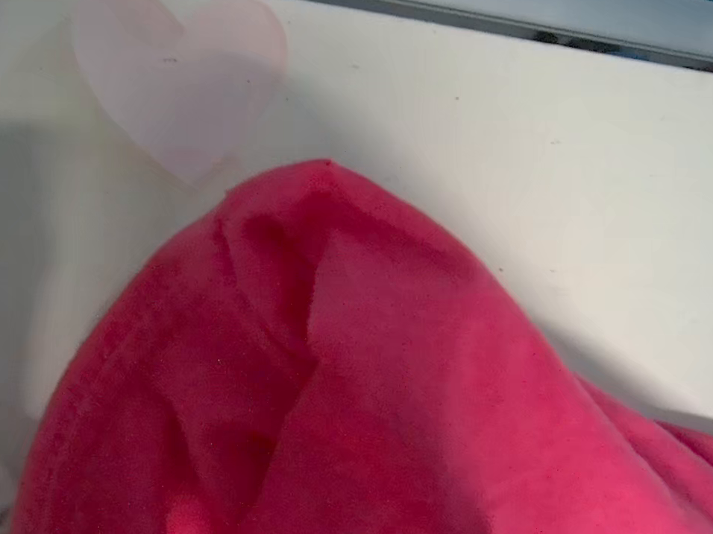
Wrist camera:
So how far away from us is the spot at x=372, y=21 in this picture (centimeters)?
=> 14.2 cm.
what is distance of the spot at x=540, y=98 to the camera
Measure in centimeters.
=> 15.4 cm.
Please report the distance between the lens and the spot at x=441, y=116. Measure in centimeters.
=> 14.5 cm.
